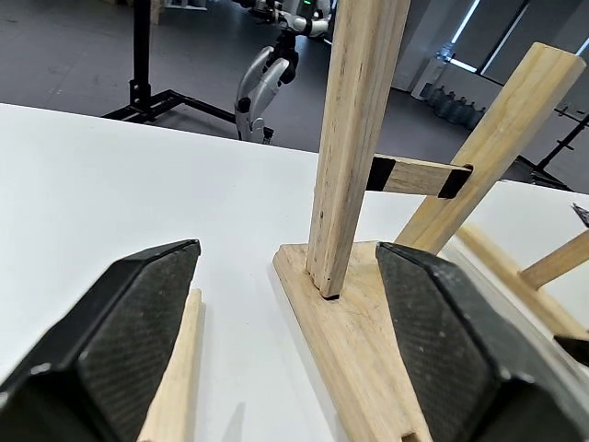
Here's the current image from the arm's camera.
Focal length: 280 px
- Tell me: the surface at x=341, y=88 or the surface at x=169, y=201, which is nearer the camera?
- The surface at x=341, y=88 is closer to the camera.
- So how far away from us is the surface at x=420, y=230 in this picture?
- Approximately 285 mm.
- Estimate the depth separation of the surface at x=262, y=153 relative to the surface at x=351, y=146.
- 293 mm, approximately.
- What's the spatial distance between the surface at x=351, y=146 and the surface at x=50, y=187?
- approx 282 mm
- If you measured straight from the surface at x=341, y=88 to the surface at x=262, y=153 with a ruler, what would you get?
- Around 313 mm, point to point.
- Quick one: depth of the surface at x=50, y=187?
- Its depth is about 262 mm.
- In this image, is the surface at x=72, y=180 over 600 mm away from the camera?
- no
